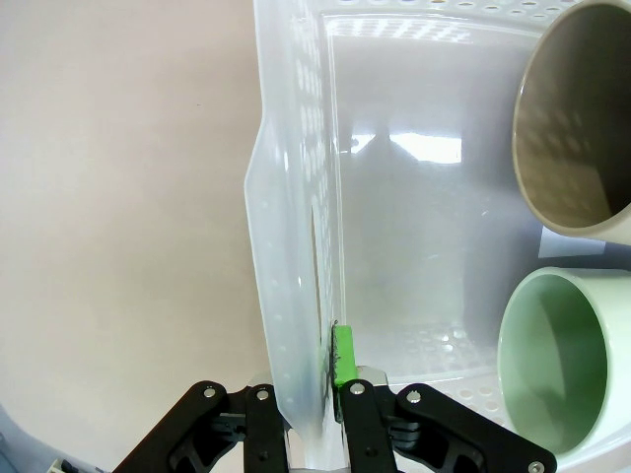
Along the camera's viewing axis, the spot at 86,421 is 264 mm out.
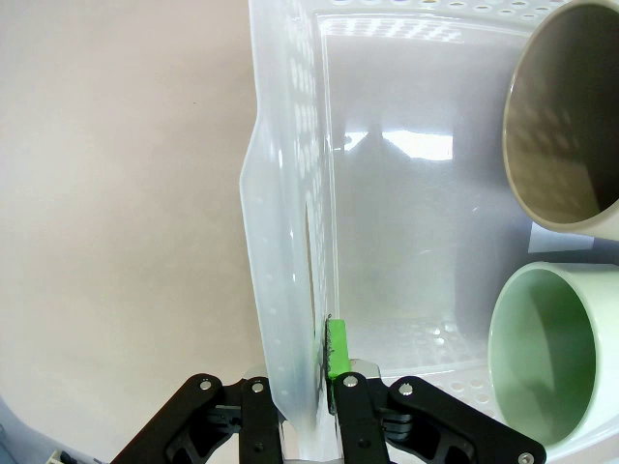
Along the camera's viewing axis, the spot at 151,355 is 218 mm out.
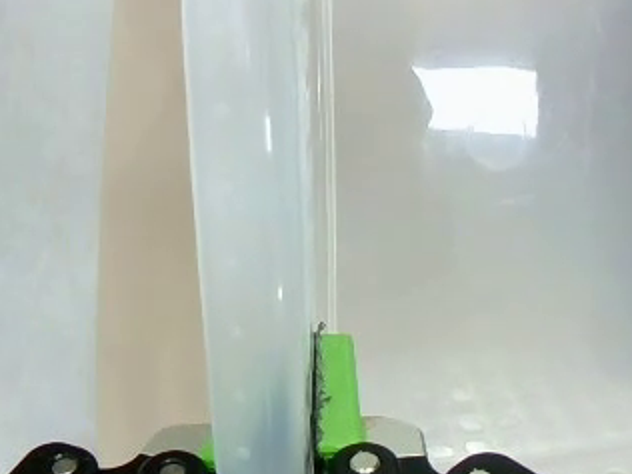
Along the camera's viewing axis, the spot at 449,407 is 241 mm out.
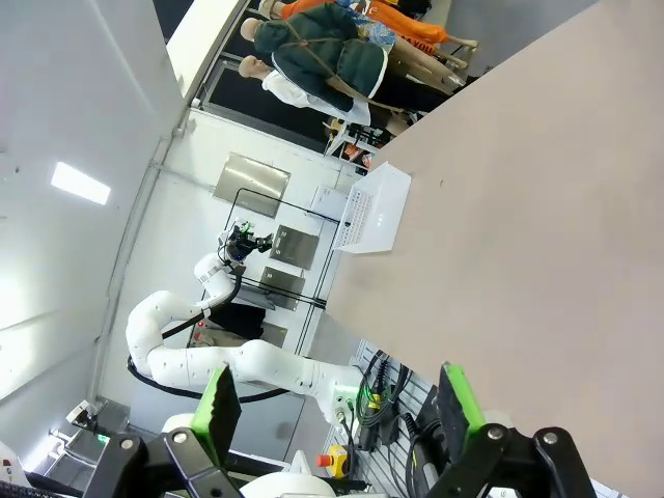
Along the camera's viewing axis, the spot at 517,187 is 491 mm out.
